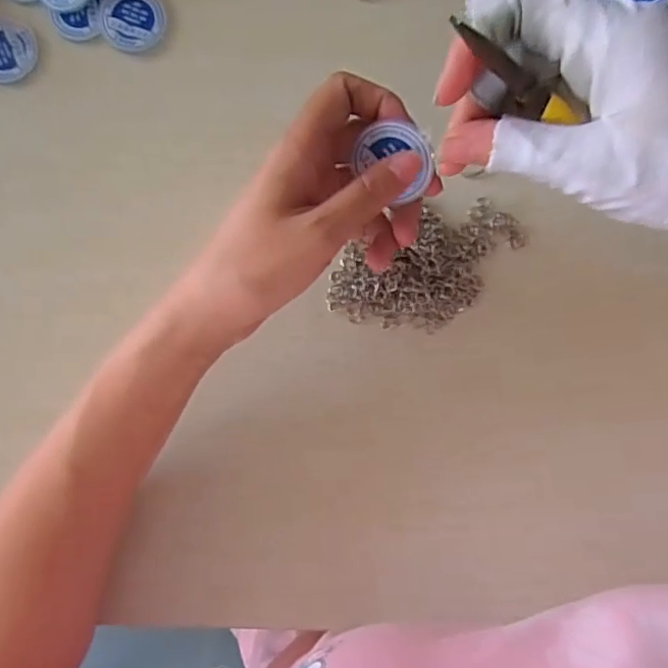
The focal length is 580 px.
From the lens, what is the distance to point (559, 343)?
32.7 cm

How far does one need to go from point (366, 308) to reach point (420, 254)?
41 mm

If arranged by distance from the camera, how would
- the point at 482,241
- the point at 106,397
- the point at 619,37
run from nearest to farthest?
the point at 619,37 → the point at 106,397 → the point at 482,241

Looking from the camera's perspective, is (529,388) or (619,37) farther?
(529,388)

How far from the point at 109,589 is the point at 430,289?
23.1 centimetres

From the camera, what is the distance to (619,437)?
334 millimetres

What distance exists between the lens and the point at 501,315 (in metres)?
0.33

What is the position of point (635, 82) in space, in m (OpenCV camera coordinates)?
(0.101, -0.084, 0.202)

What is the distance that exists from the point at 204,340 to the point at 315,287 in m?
0.10

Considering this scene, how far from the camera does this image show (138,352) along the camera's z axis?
0.772 feet

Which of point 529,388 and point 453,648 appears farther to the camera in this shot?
point 529,388

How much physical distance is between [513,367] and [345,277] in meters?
0.11

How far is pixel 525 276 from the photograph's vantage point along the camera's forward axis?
1.060ft

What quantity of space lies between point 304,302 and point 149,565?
0.539ft

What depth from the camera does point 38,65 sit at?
13.01 inches

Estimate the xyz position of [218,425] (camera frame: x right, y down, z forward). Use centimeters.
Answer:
(-6.4, 5.1, 31.4)

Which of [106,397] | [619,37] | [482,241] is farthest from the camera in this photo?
[482,241]

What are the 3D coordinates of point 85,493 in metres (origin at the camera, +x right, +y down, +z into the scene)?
(-0.111, 0.071, 0.250)

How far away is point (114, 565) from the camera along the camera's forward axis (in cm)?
28.8

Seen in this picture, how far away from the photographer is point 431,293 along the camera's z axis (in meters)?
0.32

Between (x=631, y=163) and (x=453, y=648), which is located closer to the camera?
(x=631, y=163)

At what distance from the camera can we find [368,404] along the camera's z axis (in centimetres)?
33.6

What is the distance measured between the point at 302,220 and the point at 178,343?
0.233 ft
